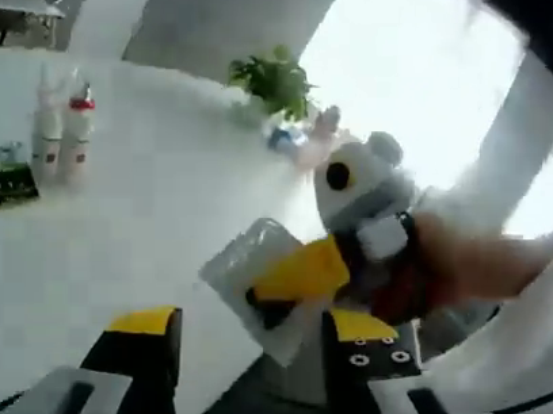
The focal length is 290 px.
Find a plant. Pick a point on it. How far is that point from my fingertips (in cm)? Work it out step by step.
Where the fingertips would meet: pixel (248, 292), depth: about 12.4 cm
Plant: pixel (275, 79), depth: about 108.4 cm
Forward = object depth - fingertip depth = 108.4 - 12.4 = 96.0 cm
Right of the fingertips: about 8.8 cm
Down from the fingertips: about -46.1 cm
Straight-line distance = sqrt(forward^2 + right^2 + down^2) = sqrt(96.0^2 + 8.8^2 + (-46.1)^2) = 106.9 cm
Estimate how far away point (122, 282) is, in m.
0.309
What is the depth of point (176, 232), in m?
0.438
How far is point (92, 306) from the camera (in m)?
0.258
